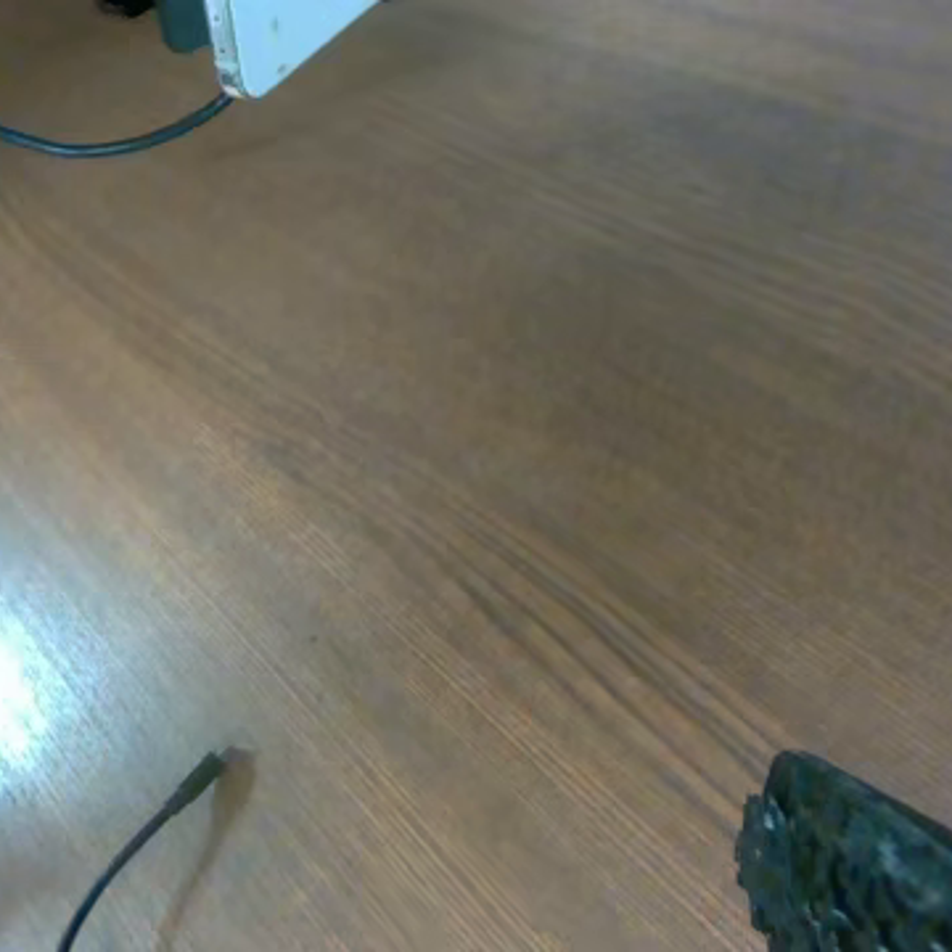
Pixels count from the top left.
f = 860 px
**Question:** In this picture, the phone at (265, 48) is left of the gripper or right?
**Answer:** left

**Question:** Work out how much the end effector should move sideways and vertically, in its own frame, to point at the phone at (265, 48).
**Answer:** 1 inch left, then 3 inches up

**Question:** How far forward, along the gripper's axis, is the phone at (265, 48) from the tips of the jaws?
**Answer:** ~6 inches

